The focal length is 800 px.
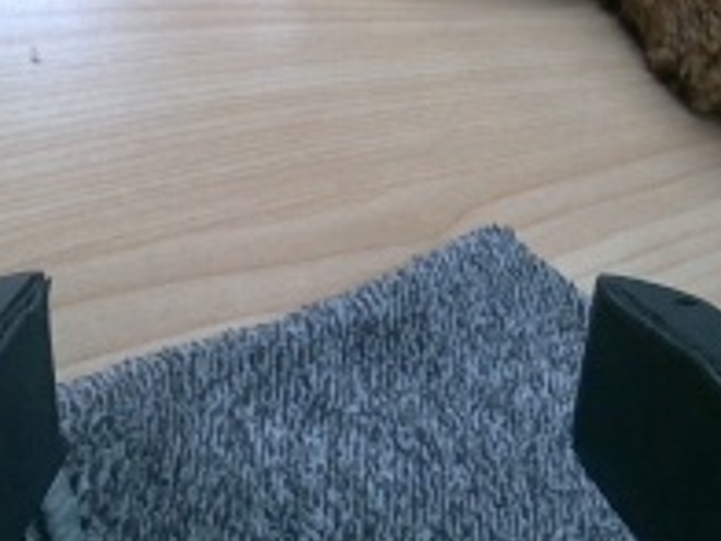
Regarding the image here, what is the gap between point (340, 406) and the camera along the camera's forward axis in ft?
0.487

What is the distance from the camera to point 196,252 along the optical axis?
0.594 ft

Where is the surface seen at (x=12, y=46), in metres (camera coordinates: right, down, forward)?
(-0.092, -0.059, 0.207)

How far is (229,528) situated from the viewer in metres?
0.126

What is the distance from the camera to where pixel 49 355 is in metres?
0.098

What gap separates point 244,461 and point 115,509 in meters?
0.024

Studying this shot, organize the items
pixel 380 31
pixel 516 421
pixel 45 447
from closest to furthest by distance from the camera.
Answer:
1. pixel 45 447
2. pixel 516 421
3. pixel 380 31

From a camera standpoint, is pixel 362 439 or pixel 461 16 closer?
pixel 362 439

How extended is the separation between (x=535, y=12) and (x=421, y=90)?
0.076 meters

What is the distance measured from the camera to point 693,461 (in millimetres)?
89

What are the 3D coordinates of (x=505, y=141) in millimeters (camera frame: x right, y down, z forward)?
(41, -37, 243)

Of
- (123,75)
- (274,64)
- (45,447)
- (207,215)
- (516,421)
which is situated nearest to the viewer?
(45,447)

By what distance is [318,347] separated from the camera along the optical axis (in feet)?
0.508

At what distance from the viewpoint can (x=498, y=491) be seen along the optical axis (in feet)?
0.487

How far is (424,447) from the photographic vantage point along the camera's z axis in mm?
149

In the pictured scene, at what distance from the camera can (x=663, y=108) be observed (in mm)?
281

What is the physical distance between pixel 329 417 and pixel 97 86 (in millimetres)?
115

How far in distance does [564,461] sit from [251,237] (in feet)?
0.279

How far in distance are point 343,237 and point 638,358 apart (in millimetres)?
107

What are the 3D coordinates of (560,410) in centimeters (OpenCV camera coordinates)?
(4.0, 2.9, 16.5)

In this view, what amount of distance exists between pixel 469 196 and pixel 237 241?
6.9 cm

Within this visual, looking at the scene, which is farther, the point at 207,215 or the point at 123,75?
the point at 123,75

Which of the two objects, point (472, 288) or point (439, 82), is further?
point (439, 82)
